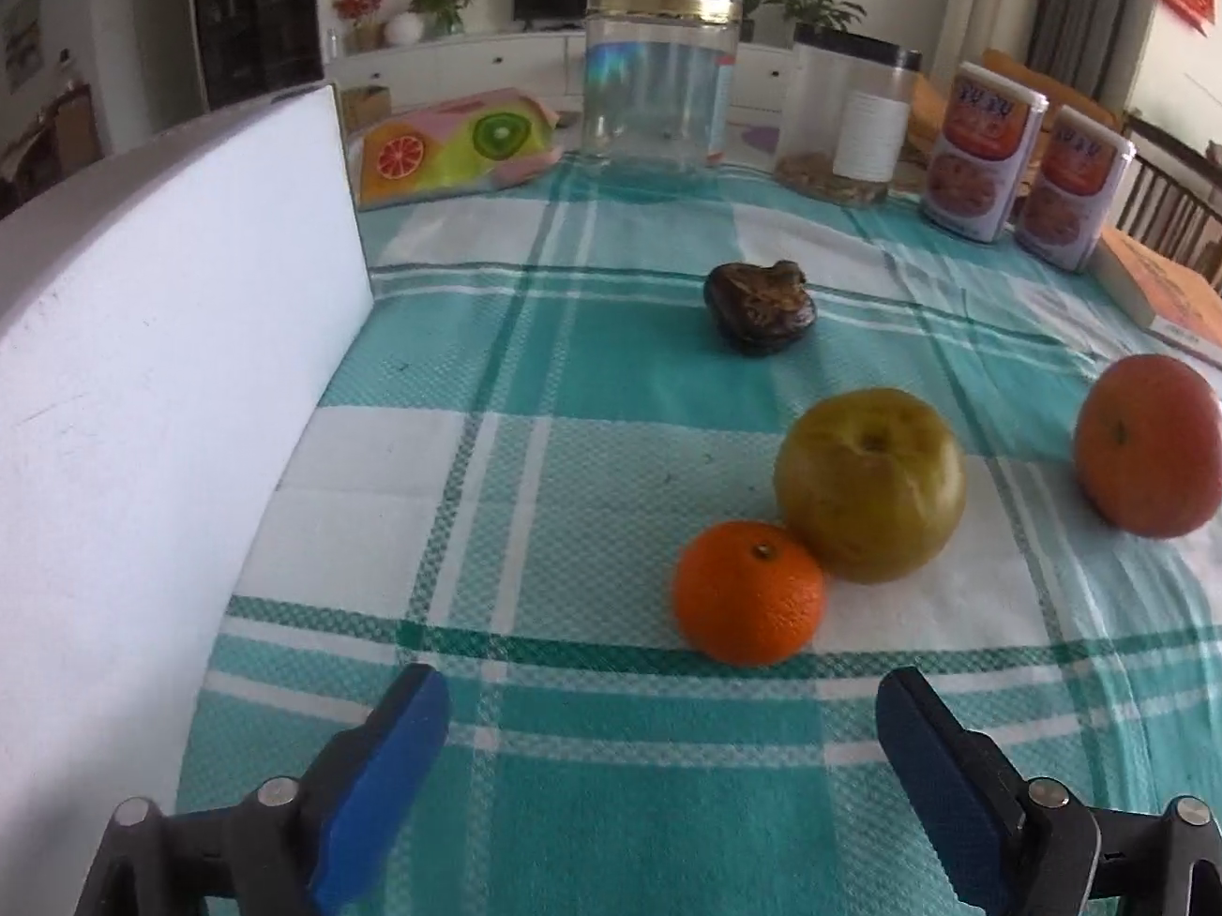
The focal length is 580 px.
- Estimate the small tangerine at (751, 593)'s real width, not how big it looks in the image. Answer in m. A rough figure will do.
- Somewhere near 0.04 metres.
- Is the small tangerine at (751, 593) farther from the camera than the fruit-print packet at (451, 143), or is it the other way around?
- The fruit-print packet is further away.
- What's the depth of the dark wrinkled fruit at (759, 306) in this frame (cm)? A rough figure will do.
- About 20 centimetres.
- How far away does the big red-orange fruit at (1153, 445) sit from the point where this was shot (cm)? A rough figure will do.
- I'd estimate 14 centimetres.
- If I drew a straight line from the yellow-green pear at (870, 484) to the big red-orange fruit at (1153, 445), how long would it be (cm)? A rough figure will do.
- Roughly 12 centimetres.
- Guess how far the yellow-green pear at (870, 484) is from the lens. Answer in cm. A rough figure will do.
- About 12 centimetres.
